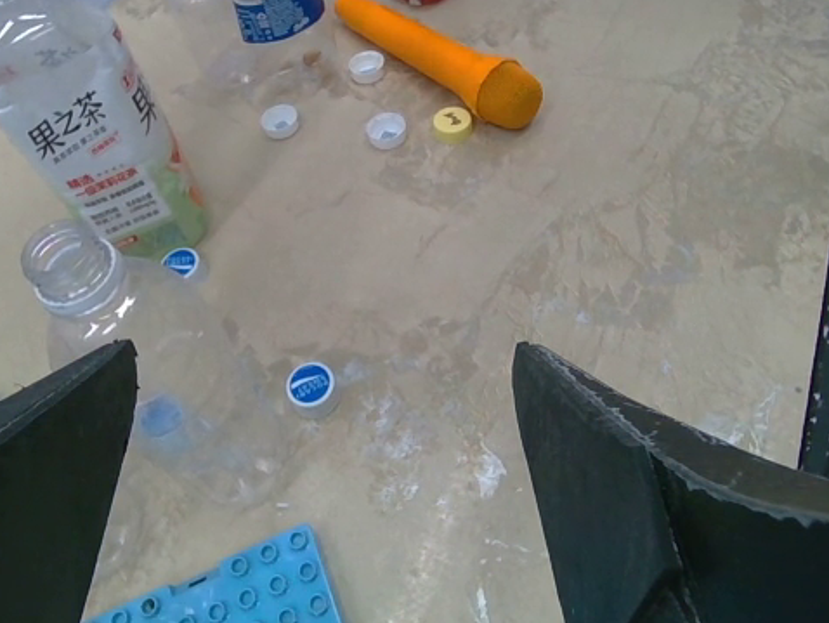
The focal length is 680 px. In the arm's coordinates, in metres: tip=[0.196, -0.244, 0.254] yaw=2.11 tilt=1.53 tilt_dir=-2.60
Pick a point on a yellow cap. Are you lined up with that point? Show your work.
Yellow cap: at (450, 120)
Where the gripper would land, going straight down: (440, 601)
Offset right in the image ≈ 0.037 m
Offset up in the image ≈ 0.327 m
Image right, in the arm's axes = (cos(yaw), sin(yaw)) = (cos(2.11), sin(2.11)) = (-0.513, 0.858)
Image up, in the arm's axes = (-sin(yaw), cos(yaw)) = (-0.858, -0.513)
Move = offset right × image right + offset up × image up = 0.037 × (-0.513, 0.858) + 0.327 × (-0.858, -0.513) = (-0.300, -0.136) m
Goal = tip + move = (0.196, -0.244) + (-0.300, -0.136) = (-0.104, -0.380) m
Distance to move = √((-0.300)² + (-0.136)²) = 0.329 m
Lined up (within 0.02 m)? 0.329 ≥ 0.02, so no
